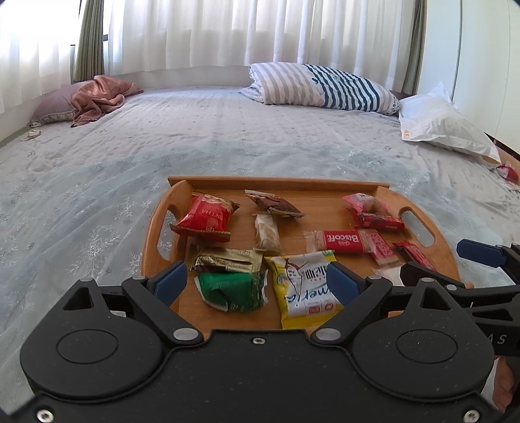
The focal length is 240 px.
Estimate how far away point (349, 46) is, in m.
1.367
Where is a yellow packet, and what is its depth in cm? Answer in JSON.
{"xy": [305, 300], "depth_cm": 19.9}
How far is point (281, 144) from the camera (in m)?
0.566
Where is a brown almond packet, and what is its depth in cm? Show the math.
Pixel: (271, 203)
Endpoints: (246, 195), (304, 214)
Apparent span = sqrt((304 - 246)**2 + (214 - 195)**2) = 61 px
Actual span ~ 8.2 cm
Depth = focal length * actual span / apparent span = 240 * 8.2 / 61 = 32.3 cm
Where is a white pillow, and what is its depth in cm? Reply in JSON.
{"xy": [430, 118], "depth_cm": 80.4}
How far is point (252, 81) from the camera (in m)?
1.465
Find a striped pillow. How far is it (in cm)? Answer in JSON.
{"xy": [280, 83], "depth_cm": 105.0}
